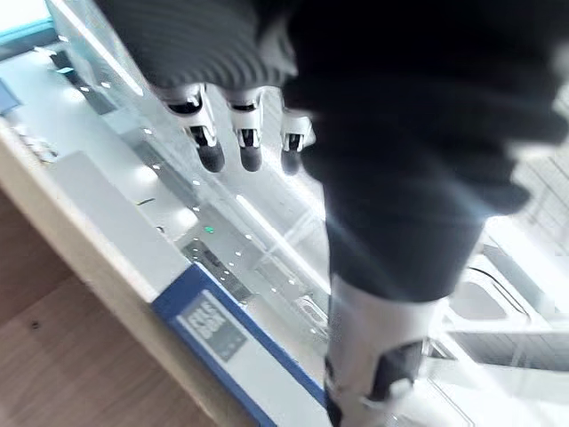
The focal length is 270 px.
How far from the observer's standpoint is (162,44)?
0.068m

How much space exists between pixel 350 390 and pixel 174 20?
11.5 cm

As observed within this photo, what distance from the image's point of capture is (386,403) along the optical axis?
8.8 centimetres

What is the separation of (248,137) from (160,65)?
0.096 meters

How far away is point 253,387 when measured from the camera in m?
0.135

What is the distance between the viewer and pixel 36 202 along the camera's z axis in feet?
0.456

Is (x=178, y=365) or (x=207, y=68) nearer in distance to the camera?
(x=207, y=68)

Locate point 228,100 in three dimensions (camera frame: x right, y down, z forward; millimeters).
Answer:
(-30, -57, 128)

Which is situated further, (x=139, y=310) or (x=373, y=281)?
(x=139, y=310)

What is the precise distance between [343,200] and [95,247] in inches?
5.53

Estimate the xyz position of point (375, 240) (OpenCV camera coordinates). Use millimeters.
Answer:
(20, 5, 64)

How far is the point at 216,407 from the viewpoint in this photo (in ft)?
0.450

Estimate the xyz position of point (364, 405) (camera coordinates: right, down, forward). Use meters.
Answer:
(0.024, 0.062, 0.090)

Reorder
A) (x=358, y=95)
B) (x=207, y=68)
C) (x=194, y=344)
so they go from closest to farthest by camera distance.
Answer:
(x=358, y=95) < (x=207, y=68) < (x=194, y=344)

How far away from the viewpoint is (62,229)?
13.9 centimetres

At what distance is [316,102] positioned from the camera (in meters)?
0.056

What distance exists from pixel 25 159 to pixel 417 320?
0.671ft

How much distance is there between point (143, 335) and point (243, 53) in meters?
0.141

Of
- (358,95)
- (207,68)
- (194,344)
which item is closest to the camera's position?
(358,95)

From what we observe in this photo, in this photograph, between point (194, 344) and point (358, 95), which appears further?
point (194, 344)

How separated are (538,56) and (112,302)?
7.00 inches

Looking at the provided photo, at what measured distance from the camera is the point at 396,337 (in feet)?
0.248

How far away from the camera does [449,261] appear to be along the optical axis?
6.5 cm
